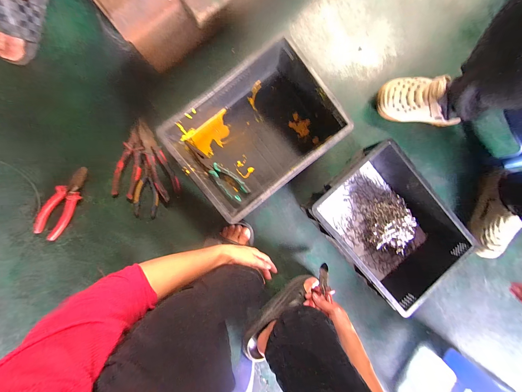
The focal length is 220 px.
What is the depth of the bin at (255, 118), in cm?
50.6
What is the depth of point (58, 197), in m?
0.513
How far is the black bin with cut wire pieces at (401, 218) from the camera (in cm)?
54.6
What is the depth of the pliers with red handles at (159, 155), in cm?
53.8
